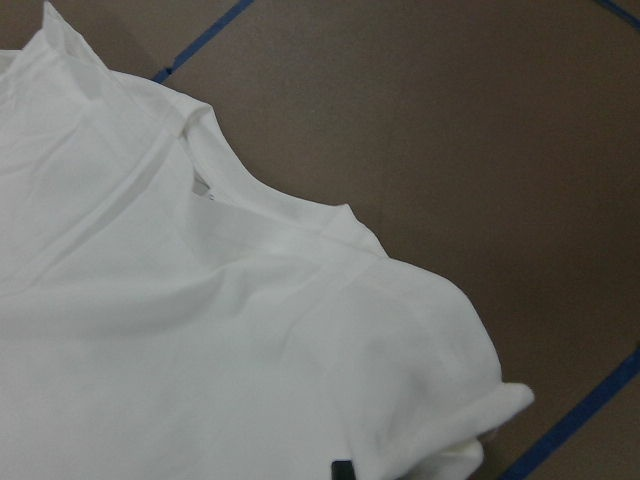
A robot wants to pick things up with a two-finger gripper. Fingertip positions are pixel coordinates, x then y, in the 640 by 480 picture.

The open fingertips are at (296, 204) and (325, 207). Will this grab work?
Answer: No

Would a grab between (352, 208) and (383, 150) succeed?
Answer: No

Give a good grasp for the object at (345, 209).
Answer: [[304, 219], [317, 192]]

